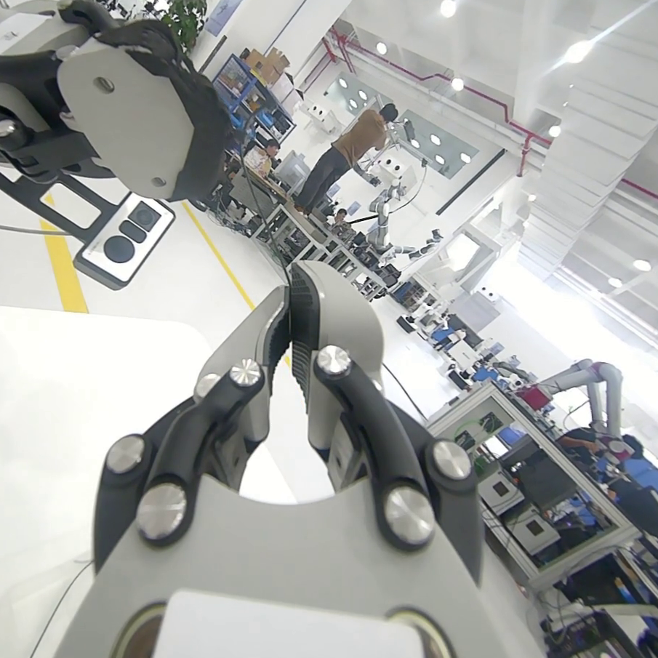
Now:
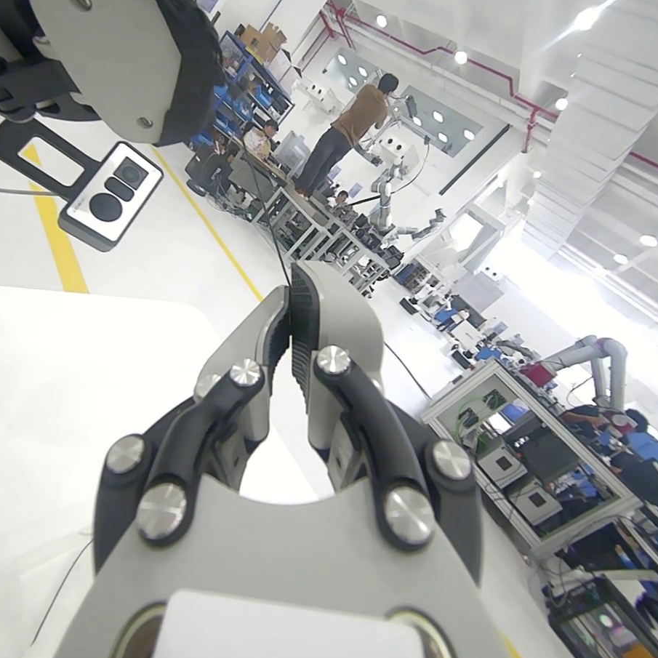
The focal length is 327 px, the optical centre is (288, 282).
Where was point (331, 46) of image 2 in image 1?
[332, 70]
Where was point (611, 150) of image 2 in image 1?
[604, 176]
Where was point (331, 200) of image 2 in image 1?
[330, 218]
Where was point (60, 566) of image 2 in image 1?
[53, 593]
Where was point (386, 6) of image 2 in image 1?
[386, 34]
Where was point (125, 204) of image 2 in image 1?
[137, 246]
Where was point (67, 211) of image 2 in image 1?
[82, 254]
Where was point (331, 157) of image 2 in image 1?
[331, 176]
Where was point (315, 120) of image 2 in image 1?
[315, 139]
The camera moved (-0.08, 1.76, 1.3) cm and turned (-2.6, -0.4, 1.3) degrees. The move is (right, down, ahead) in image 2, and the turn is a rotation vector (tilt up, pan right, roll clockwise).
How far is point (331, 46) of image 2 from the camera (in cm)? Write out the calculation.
Match in image 1: (332, 70)
Lens distortion: small
Corrected for the turn = (332, 70) rotated by (2.6, 0.4, -1.3) degrees = (331, 47)
Disparity in y = 47 − 46 = 1 px, too small to triangulate
Depth by eye ≈ 654.7 cm
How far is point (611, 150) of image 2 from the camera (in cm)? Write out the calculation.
Match in image 1: (604, 176)
Lens distortion: small
Corrected for the turn = (604, 176) rotated by (2.6, 0.4, -1.3) degrees = (611, 151)
Disparity in y = 151 − 150 = 1 px, too small to triangulate
Depth by eye ≈ 397.2 cm
